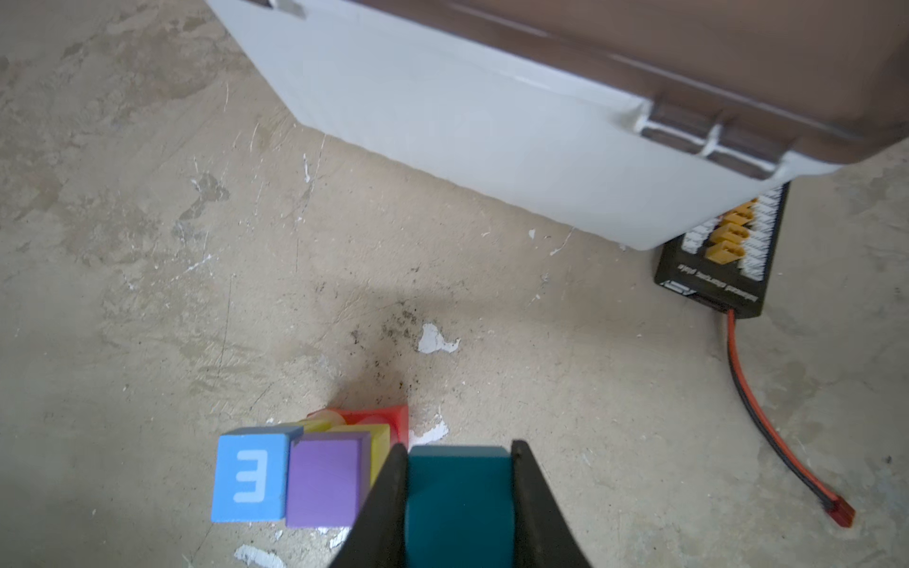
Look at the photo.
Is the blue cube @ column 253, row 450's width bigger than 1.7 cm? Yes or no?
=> yes
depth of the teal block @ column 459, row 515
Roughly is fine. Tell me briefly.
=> Roughly 8 cm from the viewpoint.
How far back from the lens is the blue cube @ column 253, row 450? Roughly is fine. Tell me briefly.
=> Looks like 13 cm.
